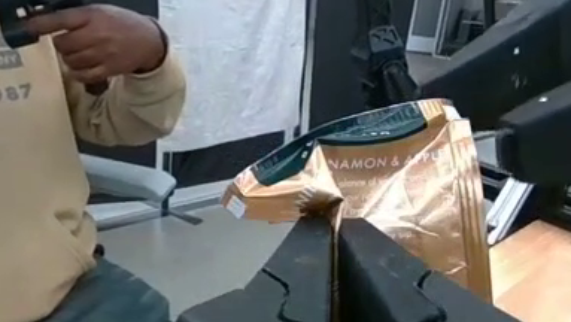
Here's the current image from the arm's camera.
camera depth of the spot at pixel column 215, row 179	238 cm
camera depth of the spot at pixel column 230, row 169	242 cm
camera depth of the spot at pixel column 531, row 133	10 cm
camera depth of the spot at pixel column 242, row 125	236 cm
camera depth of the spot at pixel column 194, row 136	220 cm
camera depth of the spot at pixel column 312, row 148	12 cm
